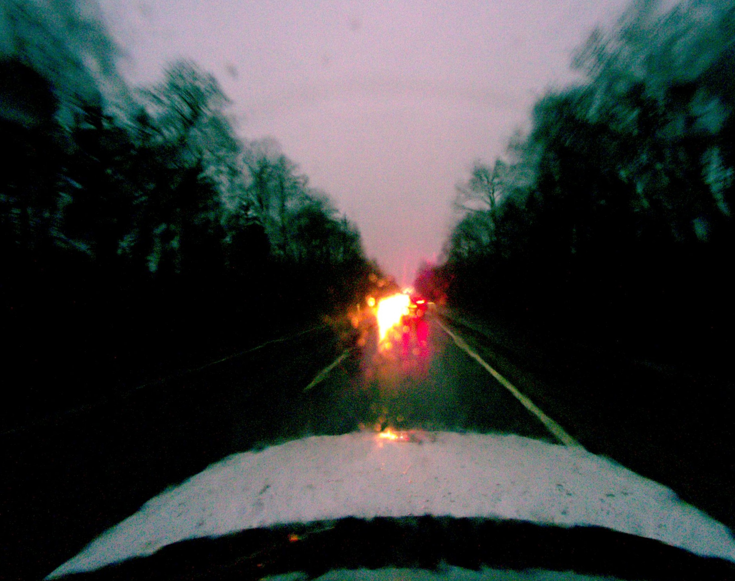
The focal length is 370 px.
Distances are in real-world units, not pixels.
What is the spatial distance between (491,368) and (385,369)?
215 cm

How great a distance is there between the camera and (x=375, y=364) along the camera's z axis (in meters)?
8.21

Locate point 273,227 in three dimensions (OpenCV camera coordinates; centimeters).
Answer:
(-1035, -692, 4275)

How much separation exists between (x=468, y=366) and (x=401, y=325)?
16496 mm

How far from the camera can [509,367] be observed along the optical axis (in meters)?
7.58

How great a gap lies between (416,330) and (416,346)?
41.4 inches

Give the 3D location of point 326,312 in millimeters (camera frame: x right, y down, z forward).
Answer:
(-4829, 2698, 46378)

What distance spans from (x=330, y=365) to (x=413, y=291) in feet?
53.6

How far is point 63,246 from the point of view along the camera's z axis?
1928 centimetres

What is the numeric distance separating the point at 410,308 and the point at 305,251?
2715 centimetres

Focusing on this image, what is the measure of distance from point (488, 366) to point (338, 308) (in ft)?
159

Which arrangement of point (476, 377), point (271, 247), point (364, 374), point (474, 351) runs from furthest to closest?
point (271, 247)
point (474, 351)
point (364, 374)
point (476, 377)

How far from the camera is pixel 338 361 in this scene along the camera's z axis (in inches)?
346

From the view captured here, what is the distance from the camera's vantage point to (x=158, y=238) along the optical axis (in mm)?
17672

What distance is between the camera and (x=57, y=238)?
19.0 metres

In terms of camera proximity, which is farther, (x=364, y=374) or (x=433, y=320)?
(x=433, y=320)

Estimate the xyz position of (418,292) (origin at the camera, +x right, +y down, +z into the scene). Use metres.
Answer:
(3.41, 0.14, 24.04)

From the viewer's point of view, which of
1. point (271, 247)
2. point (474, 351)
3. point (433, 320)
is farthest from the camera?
point (271, 247)

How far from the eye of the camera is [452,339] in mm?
12794

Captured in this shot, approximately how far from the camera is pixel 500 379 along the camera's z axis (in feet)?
20.8

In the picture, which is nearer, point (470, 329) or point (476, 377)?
point (476, 377)

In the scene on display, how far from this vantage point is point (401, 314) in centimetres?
2405

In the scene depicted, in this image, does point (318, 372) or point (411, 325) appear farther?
point (411, 325)
